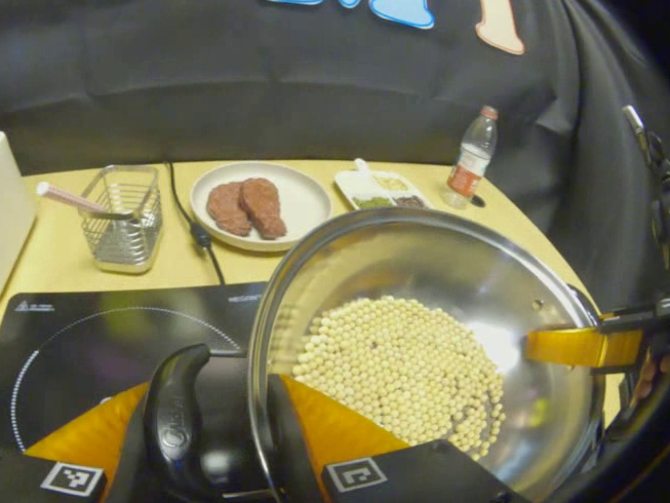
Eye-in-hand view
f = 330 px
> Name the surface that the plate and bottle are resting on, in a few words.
a light yellow wooden-looking table
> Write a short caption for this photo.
Robot grippers holding a pan of pale beans
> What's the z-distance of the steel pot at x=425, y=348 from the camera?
245 mm.
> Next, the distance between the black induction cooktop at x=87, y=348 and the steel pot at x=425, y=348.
279 mm.
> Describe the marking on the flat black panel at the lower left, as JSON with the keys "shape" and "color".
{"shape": "circle", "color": "white"}
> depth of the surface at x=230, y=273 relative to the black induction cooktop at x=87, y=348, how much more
178 mm.
